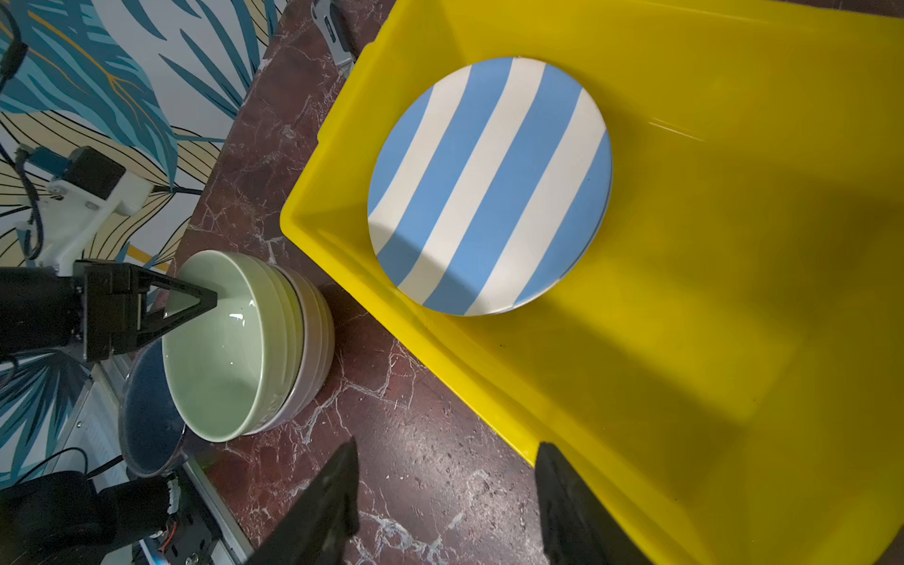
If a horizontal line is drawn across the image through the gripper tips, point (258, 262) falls above it.
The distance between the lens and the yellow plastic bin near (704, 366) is 21.3 cm.
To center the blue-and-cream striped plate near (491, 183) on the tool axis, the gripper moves 4.2 cm to the right and 3.5 cm up.
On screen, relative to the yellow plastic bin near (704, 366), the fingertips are lower.
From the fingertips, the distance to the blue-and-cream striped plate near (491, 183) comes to 20.5 cm.
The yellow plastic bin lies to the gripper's right.
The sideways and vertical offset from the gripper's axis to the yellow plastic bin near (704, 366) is 17.8 cm to the right and 5.9 cm down.
